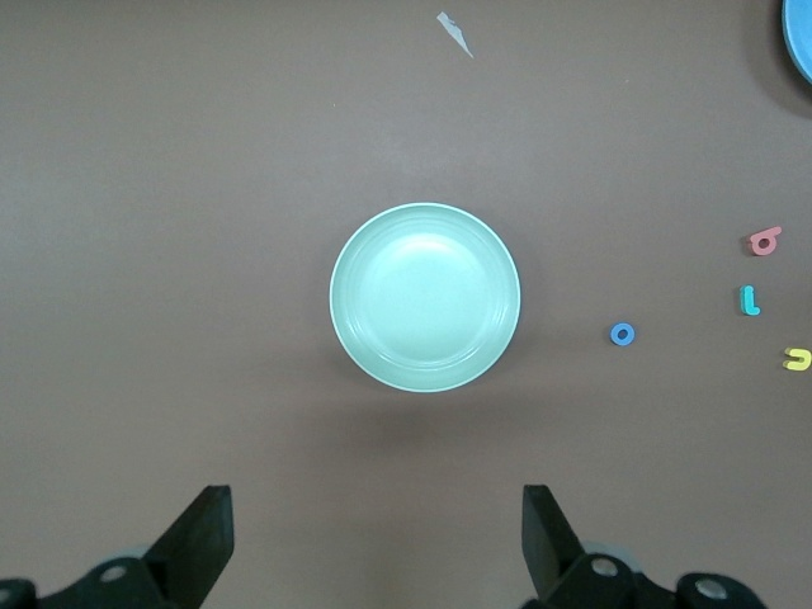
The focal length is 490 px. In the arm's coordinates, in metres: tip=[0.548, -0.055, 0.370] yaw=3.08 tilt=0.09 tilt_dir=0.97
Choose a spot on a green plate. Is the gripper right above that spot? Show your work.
Green plate: at (424, 286)
Going straight down, the gripper lands at: (416, 311)
Gap right in the image ≈ 0.009 m
Gap up in the image ≈ 0.027 m
Image right, in the arm's axes = (cos(yaw), sin(yaw)) = (cos(3.08), sin(3.08)) = (-0.998, 0.062)
Image up, in the arm's axes = (-sin(yaw), cos(yaw)) = (-0.062, -0.998)
Move = gap right * image right + gap up * image up = 0.009 * (-0.998, 0.062) + 0.027 * (-0.062, -0.998) = (-0.011, -0.026) m
New position = tip + move = (0.548, -0.055) + (-0.011, -0.026) = (0.537, -0.081) m
Distance to move = sqrt((-0.011)^2 + (-0.026)^2) = 0.028 m
Lined up (within 0.02 m)? 0.028 >= 0.02, so no
